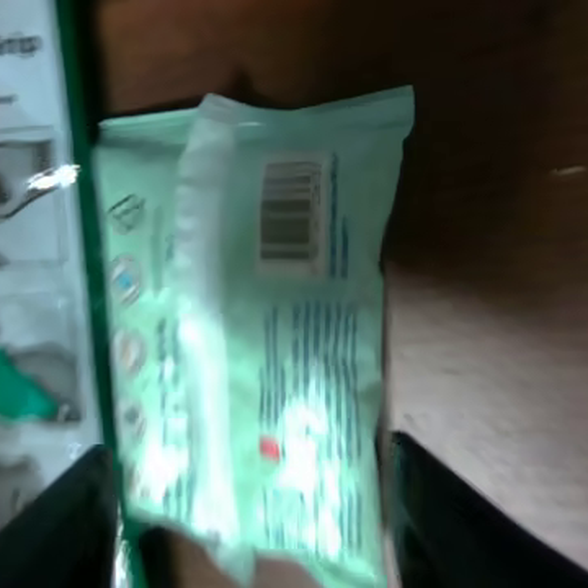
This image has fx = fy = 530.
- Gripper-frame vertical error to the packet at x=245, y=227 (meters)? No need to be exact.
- The TCP, moving up or down in the tool frame to center on the packet at x=245, y=227, needs to go 0.03 meters up.
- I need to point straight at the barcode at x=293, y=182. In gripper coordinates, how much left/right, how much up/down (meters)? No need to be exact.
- Shift 0.01 meters to the right and 0.04 meters up.
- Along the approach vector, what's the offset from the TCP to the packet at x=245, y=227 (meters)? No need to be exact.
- Roughly 0.05 meters.
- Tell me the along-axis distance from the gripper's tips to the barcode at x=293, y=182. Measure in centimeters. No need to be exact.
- Still 5 centimeters.
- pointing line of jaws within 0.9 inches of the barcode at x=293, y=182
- No.
